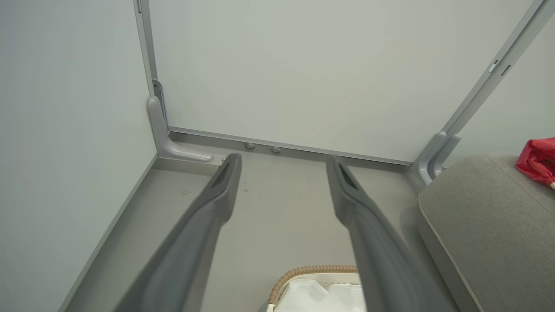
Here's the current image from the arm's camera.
Q1. How far is the spot at pixel (64, 199) from where the picture was taken, in cm? A rough figure will do. Reply in plain English.
A1. I'd estimate 30 centimetres.

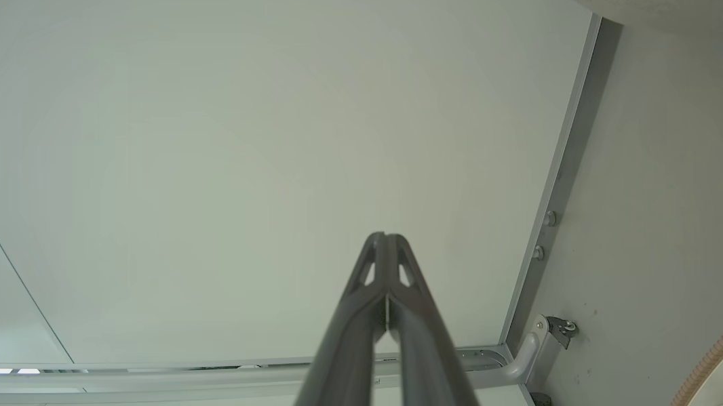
Q2. How far is the spot at pixel (6, 282) from where the picture was taken, in cm? A rough figure will do. Reply in plain English.
A2. I'd estimate 72 centimetres.

